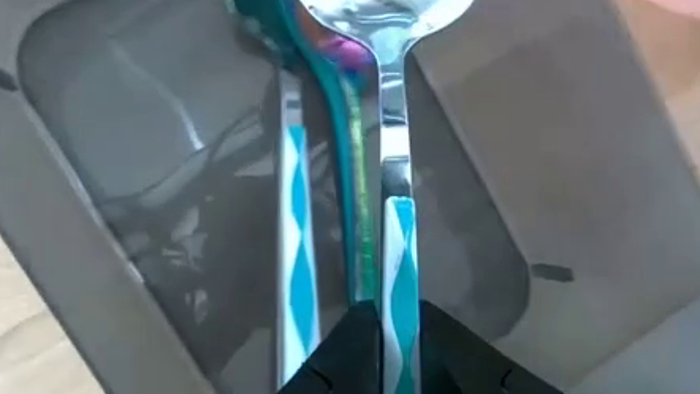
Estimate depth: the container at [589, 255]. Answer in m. 0.198 m.
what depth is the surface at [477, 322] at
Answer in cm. 18.6 cm.
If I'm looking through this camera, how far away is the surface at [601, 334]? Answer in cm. 19.7 cm.
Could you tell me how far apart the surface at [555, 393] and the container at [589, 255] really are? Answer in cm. 14.9 cm.
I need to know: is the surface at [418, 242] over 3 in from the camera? Yes.
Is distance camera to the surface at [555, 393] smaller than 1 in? No.
